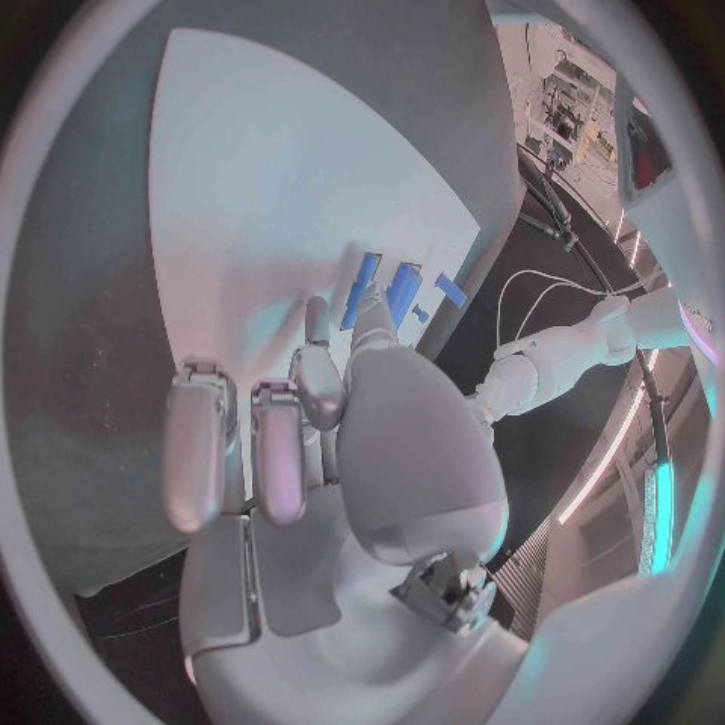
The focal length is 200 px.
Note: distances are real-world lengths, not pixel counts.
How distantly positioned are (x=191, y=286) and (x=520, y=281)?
2.764 feet

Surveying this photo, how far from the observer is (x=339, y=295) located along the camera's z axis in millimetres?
149

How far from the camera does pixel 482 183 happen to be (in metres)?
0.20

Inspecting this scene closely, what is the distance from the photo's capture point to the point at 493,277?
620mm

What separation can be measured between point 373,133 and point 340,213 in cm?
4.2

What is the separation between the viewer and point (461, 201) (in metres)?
0.19

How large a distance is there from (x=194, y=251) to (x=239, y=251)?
0.02 metres

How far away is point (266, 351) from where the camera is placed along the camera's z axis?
0.13m

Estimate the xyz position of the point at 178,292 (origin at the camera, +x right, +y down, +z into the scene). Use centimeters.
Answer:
(-7.9, -2.5, 6.9)

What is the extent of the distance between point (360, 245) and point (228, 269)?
8.6 cm

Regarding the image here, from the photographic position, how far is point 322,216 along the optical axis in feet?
0.33

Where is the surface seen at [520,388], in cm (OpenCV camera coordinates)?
(28.7, 3.8, 28.5)

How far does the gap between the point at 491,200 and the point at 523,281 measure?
478 millimetres

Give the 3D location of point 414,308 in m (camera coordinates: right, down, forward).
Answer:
(0.077, -0.055, 0.256)

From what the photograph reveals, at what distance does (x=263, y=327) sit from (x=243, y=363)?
25 mm

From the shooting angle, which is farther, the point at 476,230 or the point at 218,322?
the point at 476,230

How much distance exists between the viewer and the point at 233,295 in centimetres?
9.1

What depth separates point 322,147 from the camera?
7.5 centimetres

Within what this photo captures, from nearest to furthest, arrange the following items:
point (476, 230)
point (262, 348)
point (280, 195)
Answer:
1. point (280, 195)
2. point (262, 348)
3. point (476, 230)

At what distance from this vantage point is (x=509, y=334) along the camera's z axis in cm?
61.6

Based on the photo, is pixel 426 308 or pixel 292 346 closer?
pixel 292 346

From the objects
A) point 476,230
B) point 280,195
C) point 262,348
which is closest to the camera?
point 280,195

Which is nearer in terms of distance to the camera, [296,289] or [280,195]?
[280,195]
